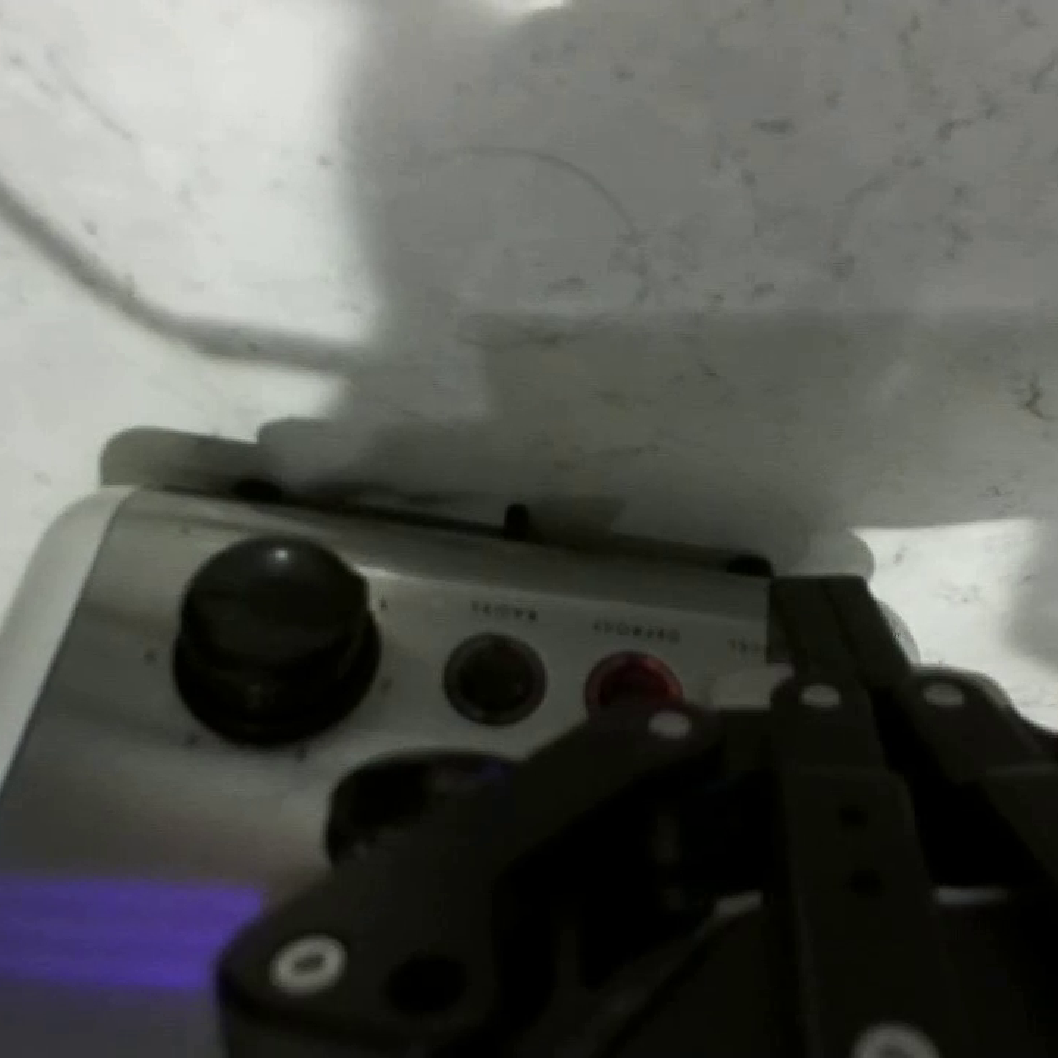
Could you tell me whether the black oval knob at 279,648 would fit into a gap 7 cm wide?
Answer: Yes.
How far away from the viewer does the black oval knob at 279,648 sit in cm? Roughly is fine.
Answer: Approx. 15 cm.
